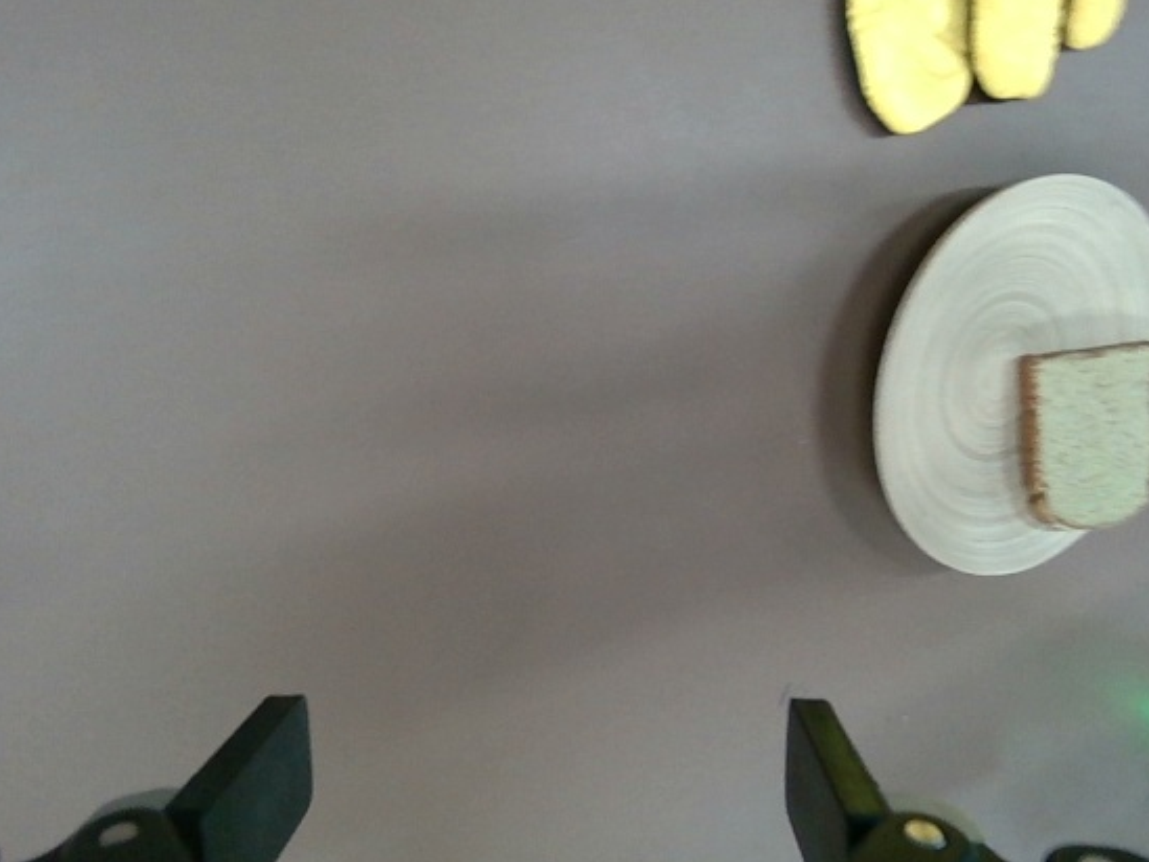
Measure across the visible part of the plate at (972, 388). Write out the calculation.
Real size ~ 29.7 cm
Opposite edges: (914, 539), (1130, 197)
Size in the image = sqrt((1130 - 914)**2 + (539 - 197)**2) = 404 px
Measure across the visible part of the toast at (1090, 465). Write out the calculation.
Real size ~ 14.1 cm
Opposite edges: (1086, 350), (1093, 528)
Size in the image = sqrt((1093 - 1086)**2 + (528 - 350)**2) = 178 px
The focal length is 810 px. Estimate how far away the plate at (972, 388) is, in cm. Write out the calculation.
Distance from the camera = focal length * real size / size in the image = 810 * 29.7 / 404 = 59.5 cm
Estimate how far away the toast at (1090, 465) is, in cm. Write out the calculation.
Distance from the camera = focal length * real size / size in the image = 810 * 14.1 / 178 = 64.2 cm
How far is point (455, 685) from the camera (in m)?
0.511
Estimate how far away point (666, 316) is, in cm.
51.3
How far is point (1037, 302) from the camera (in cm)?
61.4
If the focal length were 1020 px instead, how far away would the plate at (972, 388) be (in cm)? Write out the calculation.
Distance from the camera = focal length * real size / size in the image = 1020 * 29.7 / 404 = 75.0 cm
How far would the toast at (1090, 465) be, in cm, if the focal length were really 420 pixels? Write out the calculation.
Distance from the camera = focal length * real size / size in the image = 420 * 14.1 / 178 = 33.3 cm
